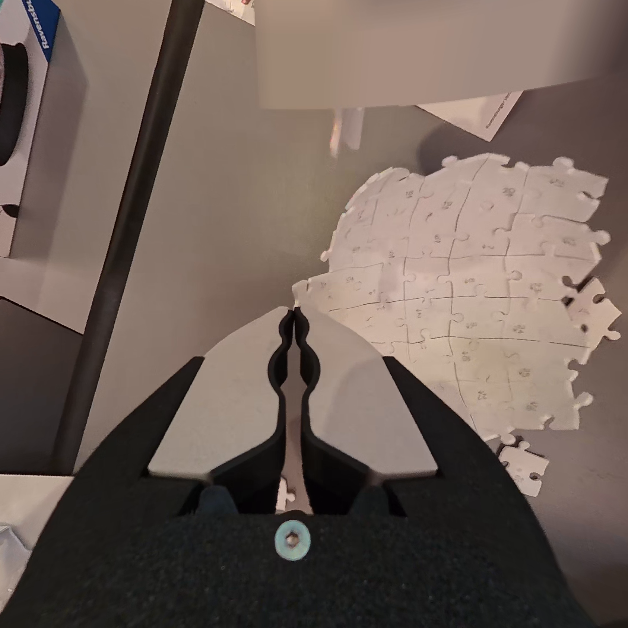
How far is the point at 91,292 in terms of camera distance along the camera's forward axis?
234 millimetres

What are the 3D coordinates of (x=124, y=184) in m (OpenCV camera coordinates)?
(-0.144, -0.097, 0.225)

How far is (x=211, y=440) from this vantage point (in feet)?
0.22

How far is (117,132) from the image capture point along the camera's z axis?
0.735 feet

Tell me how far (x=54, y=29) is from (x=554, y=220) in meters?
0.35

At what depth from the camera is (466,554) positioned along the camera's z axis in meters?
0.05

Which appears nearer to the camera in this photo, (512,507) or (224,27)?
(512,507)

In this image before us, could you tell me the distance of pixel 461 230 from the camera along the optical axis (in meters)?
0.14

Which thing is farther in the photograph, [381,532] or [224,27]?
[224,27]

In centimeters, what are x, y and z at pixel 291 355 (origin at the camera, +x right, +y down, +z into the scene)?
(-1.8, 3.2, 21.6)

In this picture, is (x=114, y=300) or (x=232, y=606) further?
(x=114, y=300)

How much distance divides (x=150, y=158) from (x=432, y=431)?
255mm

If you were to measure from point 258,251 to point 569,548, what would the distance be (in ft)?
0.94

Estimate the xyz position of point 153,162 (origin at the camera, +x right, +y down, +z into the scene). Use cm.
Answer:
(-11.9, -11.0, 22.2)

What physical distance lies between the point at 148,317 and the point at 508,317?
23.7 centimetres

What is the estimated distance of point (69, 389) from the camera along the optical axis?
0.790ft

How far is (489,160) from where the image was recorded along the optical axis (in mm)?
130

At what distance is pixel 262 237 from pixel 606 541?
301mm

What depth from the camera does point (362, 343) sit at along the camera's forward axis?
0.10 meters

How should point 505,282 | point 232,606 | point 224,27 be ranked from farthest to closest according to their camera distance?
point 224,27 > point 505,282 > point 232,606

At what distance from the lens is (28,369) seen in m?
0.24

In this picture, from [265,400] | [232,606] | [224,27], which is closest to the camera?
[232,606]

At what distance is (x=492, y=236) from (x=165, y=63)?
24.4 centimetres
